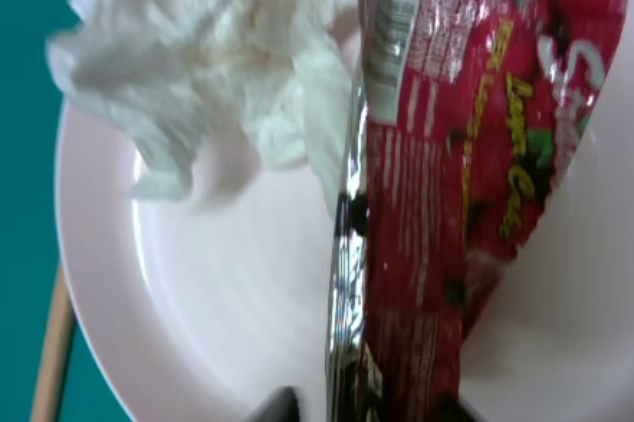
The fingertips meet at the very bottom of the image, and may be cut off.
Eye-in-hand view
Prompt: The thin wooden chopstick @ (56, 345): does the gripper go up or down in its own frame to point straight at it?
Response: down

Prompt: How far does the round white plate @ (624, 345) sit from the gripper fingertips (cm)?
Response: 6.6

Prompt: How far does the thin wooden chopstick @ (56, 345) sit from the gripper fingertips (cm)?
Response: 13.1

